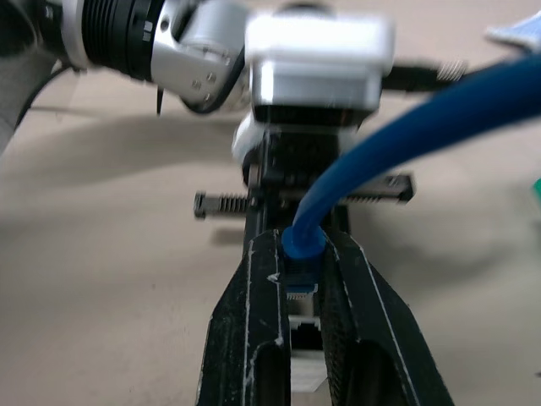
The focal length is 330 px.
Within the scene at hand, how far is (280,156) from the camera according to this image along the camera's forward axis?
13.0 cm

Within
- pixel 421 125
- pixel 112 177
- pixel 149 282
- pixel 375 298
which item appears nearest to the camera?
pixel 421 125

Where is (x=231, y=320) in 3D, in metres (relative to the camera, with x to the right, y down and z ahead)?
(-0.006, 0.022, 0.062)

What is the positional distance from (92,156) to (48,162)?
0.096 feet

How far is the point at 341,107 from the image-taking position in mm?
104

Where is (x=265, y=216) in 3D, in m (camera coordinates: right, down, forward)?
(0.000, 0.006, 0.146)

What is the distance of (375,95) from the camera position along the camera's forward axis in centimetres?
10.2

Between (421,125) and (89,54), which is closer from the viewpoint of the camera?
(421,125)

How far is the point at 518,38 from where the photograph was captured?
0.358 meters

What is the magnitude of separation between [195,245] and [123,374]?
2.60 inches

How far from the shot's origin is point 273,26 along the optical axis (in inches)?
3.85

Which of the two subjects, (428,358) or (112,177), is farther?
(112,177)

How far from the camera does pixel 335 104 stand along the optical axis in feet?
0.334

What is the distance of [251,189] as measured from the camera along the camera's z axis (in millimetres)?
147

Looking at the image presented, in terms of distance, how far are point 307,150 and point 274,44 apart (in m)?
0.044

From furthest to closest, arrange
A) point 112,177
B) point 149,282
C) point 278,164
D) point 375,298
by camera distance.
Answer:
point 112,177
point 149,282
point 278,164
point 375,298

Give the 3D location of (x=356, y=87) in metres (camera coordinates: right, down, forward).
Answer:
(0.027, -0.035, 0.100)

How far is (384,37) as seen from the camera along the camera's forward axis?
9.7 cm

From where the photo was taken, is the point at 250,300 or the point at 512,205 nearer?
the point at 250,300

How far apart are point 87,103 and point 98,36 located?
11.4 centimetres

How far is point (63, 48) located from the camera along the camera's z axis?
19.3 cm

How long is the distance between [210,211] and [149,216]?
0.047 m
